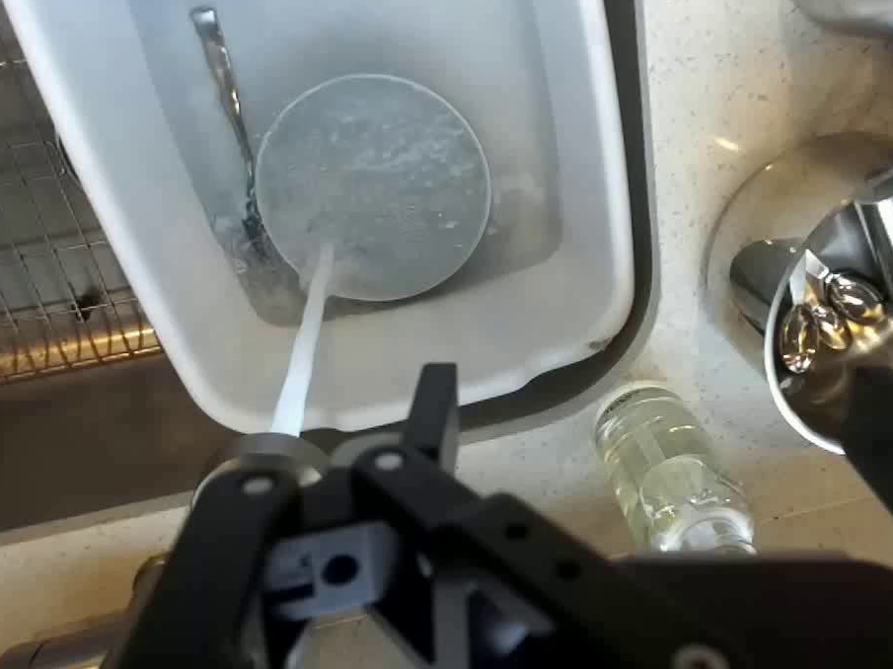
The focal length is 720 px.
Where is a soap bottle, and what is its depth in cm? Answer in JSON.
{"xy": [667, 473], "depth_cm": 40.5}
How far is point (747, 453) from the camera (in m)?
0.533
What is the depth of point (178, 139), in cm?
53.9
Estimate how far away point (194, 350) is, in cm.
47.7
